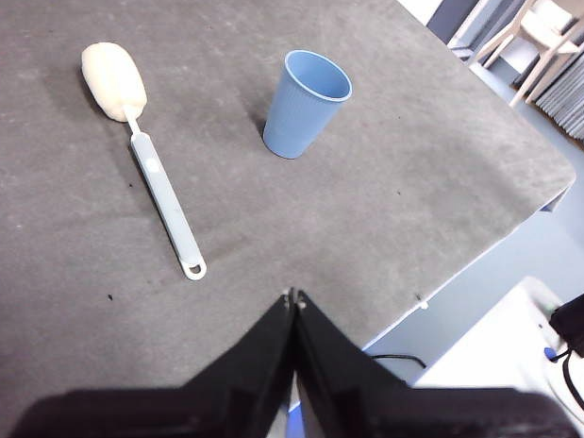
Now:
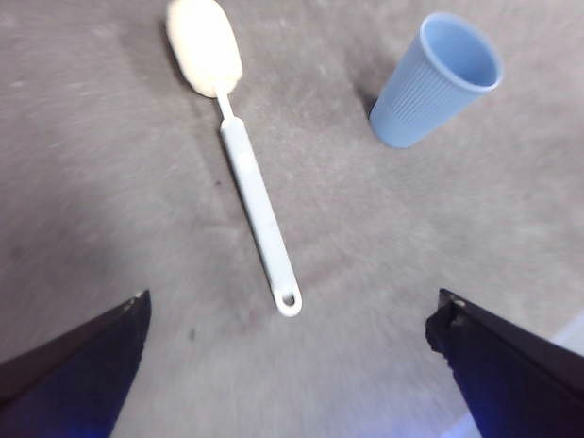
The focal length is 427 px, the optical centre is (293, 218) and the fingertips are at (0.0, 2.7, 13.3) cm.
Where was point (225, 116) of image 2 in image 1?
[133, 132]
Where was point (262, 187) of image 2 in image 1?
[169, 185]
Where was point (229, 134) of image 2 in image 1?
[137, 145]
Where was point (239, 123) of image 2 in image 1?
[145, 136]
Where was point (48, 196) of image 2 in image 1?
out of view
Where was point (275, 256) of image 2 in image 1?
[182, 237]
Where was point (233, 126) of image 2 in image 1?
[140, 139]
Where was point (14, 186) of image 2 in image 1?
out of view
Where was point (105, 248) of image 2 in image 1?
[31, 234]
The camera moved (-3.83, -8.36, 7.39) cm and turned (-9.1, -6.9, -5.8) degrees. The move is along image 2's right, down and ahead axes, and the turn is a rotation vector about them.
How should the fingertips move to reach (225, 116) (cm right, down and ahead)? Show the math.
In image 1: (133, 132)
Lens distortion: small
Corrected for the turn = (133, 132) rotated by (9.1, 6.9, 5.8) degrees = (196, 49)
Parallax in y = 49 − 116 = -67 px
Pixels from centre = 49 − 218 = -169 px
Depth = (focal length × move down − pixels from centre × move ahead) ÷ parallax = (427 × (-8.36) − (-169) × 7.39) ÷ (-67) = (-3569.72 − (-1248.91)) ÷ (-67) = -2320.81 ÷ (-67) = 34.6 cm
Right of the camera = (x − centre x) × depth ÷ focal length = (225 − 293) × 34.6 ÷ 427 = -5.5 cm
Down from the camera = (y − centre y) × depth ÷ focal length = (116 − 218) × 34.6 ÷ 427 = -8.3 cm
From the fingertips = (right, down, depth) − fingertips = (-5.5, -8.3, 34.6) − (0.0, 2.7, 13.3) = (-5.5, -11.0, 21.3) cm
Between the fingers? no
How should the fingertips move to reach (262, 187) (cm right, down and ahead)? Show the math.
In image 1: (169, 185)
Lens distortion: small
Corrected for the turn = (169, 185) rotated by (9.1, 6.9, 5.8) degrees = (228, 107)
Parallax in y = 107 − 187 = -80 px
Pixels from centre = 107 − 218 = -111 px
Depth = (focal length × move down − pixels from centre × move ahead) ÷ parallax = (427 × (-8.36) − (-111) × 7.39) ÷ (-80) = (-3569.72 − (-820.29)) ÷ (-80) = -2749.43 ÷ (-80) = 34.4 cm
Right of the camera = (x − centre x) × depth ÷ focal length = (262 − 293) × 34.4 ÷ 427 = -2.5 cm
Down from the camera = (y − centre y) × depth ÷ focal length = (187 − 218) × 34.4 ÷ 427 = -2.5 cm
From the fingertips = (right, down, depth) − fingertips = (-2.5, -2.5, 34.4) − (0.0, 2.7, 13.3) = (-2.5, -5.2, 21.1) cm
Between the fingers? no
